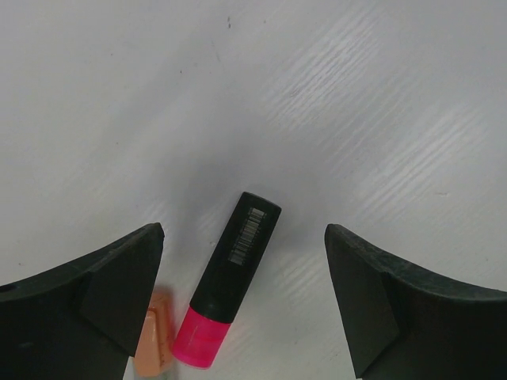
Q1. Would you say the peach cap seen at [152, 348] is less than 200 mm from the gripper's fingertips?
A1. yes

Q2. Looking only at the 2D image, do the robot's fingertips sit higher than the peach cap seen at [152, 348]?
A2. Yes.

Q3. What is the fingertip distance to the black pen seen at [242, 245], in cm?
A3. It measures 2.1 cm.

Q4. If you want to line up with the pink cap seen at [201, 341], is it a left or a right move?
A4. From what I can see, left.

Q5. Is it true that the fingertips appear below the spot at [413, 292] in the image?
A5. No.

